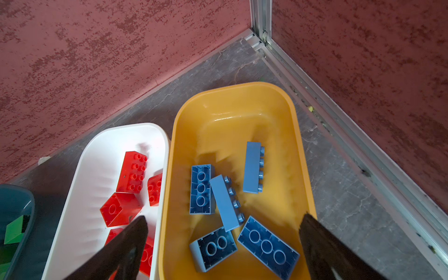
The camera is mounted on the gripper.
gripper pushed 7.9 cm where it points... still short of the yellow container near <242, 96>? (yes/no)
yes
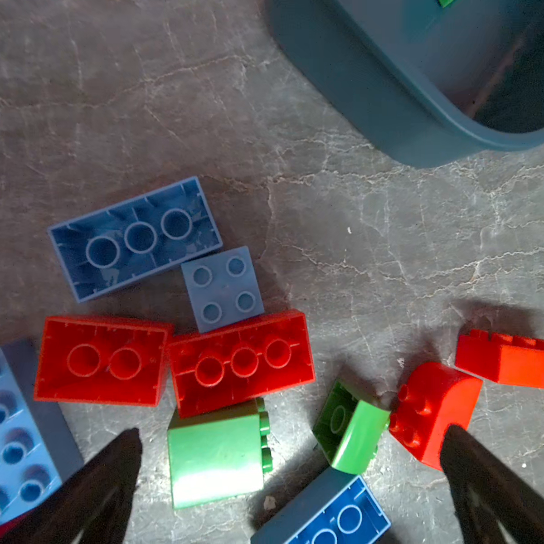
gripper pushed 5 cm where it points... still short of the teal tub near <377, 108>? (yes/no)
yes
